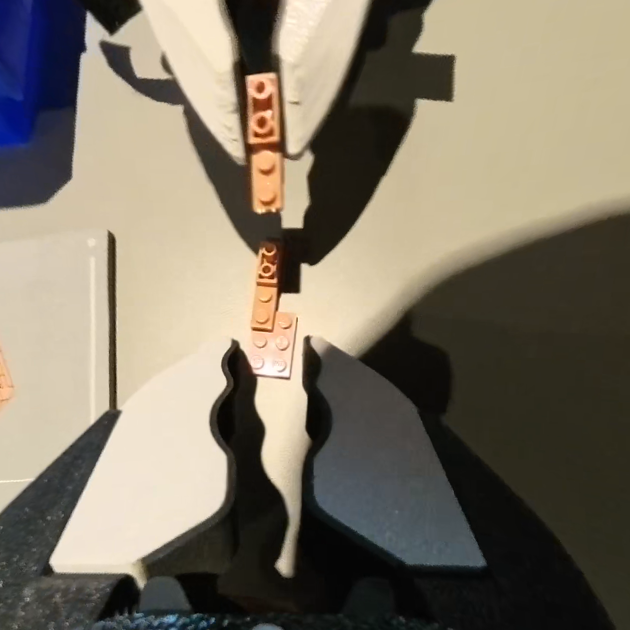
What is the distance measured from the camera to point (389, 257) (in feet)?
0.528

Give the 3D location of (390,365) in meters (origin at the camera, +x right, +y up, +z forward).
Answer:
(0.026, -0.020, 0.146)

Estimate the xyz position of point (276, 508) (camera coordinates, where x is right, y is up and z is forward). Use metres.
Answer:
(-0.014, -0.067, 0.127)

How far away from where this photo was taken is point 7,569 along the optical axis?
5.1 centimetres

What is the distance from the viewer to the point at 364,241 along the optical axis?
16.3 centimetres

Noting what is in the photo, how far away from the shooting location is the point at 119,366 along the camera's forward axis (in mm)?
144

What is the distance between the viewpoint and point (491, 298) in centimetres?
15.6

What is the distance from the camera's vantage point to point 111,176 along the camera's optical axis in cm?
17.2

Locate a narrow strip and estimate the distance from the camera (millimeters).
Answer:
[267,291], 149 millimeters

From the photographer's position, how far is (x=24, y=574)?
5.1cm

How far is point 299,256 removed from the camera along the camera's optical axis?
0.526 feet

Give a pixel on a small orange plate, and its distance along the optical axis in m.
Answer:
[274, 352], 0.145 m

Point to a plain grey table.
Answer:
[520, 114]
